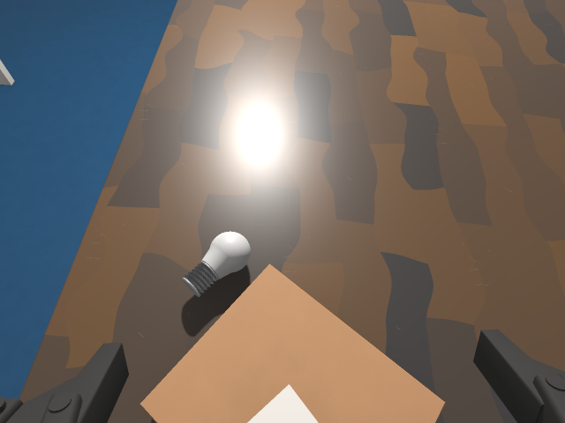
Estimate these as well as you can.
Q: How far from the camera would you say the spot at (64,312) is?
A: From where the picture was taken, the spot at (64,312) is about 13.7 in away.
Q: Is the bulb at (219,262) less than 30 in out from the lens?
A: Yes.
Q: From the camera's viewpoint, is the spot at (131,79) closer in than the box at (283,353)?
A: No.
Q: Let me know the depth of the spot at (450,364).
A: The spot at (450,364) is at a depth of 13.6 in.
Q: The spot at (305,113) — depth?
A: From the viewpoint of this photo, the spot at (305,113) is 20.6 in away.
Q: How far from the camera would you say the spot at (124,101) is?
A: The distance from the camera to the spot at (124,101) is 72.8 in.
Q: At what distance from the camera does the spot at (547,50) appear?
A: In camera coordinates, the spot at (547,50) has a depth of 25.6 in.
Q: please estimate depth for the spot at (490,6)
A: Measured from the camera, the spot at (490,6) is 28.6 in away.
